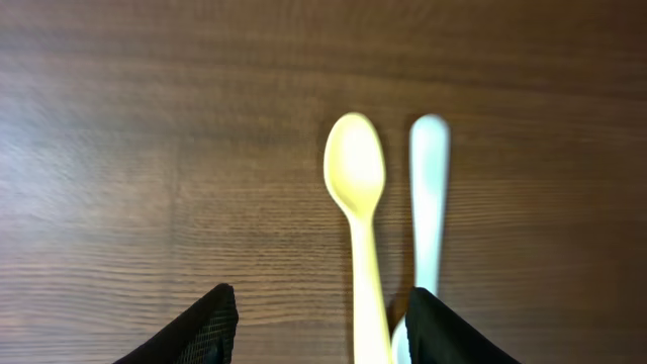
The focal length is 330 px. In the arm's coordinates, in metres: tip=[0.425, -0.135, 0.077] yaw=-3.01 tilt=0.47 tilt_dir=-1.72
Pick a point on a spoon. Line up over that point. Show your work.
Spoon: pixel (354, 158)
Going straight down, the gripper lands at: (298, 245)
Error right in the image: about 0.029 m
Error up in the image: about 0.049 m
Image right, in the arm's axes = (cos(yaw), sin(yaw)) = (cos(-3.01), sin(-3.01)) = (-0.991, -0.131)
Image up, in the arm's axes = (-sin(yaw), cos(yaw)) = (0.131, -0.991)
Move = error right * image right + error up * image up = 0.029 * (-0.991, -0.131) + 0.049 * (0.131, -0.991) = (-0.022, -0.052) m
Target = tip + move = (0.425, -0.135) + (-0.022, -0.052) = (0.403, -0.187) m
Distance to move = sqrt((-0.022)^2 + (-0.052)^2) = 0.056 m
Lined up to begin with (within 0.02 m)? 0.056 >= 0.02, so no
